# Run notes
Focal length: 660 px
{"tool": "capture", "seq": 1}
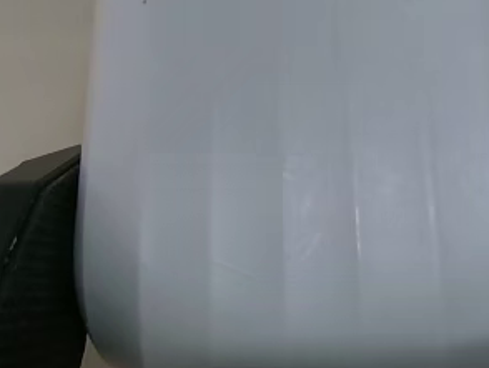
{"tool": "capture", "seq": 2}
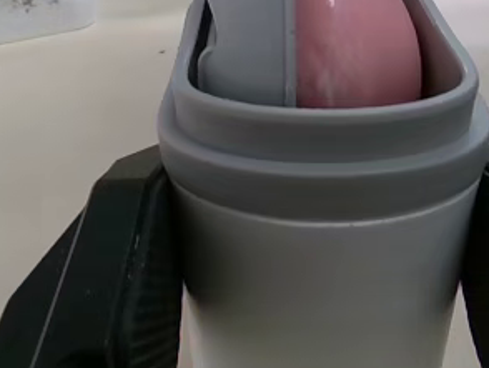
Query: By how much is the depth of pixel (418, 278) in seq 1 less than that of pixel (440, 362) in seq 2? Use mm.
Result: 30 millimetres
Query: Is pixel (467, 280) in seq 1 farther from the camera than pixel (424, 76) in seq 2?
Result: no
